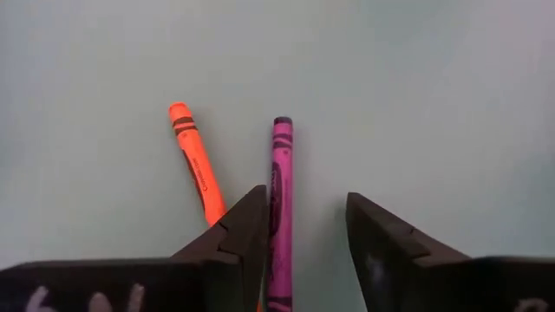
Operator: Does nudging the orange crayon near (197, 165) on its left side, as the camera sees it, move it closer or farther, relative to the purple crayon near (281, 208)?
Robot: closer
Operator: If the image is turned a quarter turn clockwise, does the orange crayon near (197, 165) end up higher or lower than the purple crayon near (281, 208)?
Robot: higher
